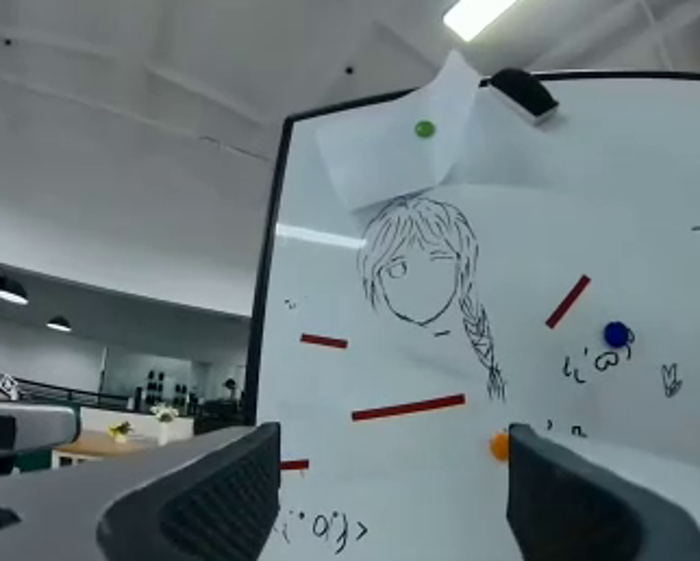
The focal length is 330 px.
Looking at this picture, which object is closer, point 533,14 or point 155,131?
point 533,14

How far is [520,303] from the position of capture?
1.122ft

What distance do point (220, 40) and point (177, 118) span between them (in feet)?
3.424

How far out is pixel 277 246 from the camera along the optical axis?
48.1cm

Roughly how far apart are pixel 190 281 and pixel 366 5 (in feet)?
11.425

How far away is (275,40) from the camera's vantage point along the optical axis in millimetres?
2177

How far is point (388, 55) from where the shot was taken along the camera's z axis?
2.234 metres

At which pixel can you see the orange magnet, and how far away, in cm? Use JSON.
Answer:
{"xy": [498, 446], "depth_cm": 29.7}

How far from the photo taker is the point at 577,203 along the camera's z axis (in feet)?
1.176

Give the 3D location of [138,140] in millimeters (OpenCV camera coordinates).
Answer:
(-2335, -1488, 3128)

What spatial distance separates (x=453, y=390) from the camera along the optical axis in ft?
1.096

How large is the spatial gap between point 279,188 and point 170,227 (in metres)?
3.776

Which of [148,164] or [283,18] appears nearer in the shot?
[283,18]

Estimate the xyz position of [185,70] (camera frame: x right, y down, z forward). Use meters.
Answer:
(-1.460, -1.784, 2.421)

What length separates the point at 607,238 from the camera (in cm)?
33.0

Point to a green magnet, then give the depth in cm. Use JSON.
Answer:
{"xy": [425, 129], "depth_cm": 46.9}

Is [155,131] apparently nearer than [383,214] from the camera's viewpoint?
No

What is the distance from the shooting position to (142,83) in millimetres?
2518

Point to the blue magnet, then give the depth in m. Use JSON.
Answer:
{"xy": [614, 338], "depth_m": 0.289}

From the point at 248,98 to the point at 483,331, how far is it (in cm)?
309.7
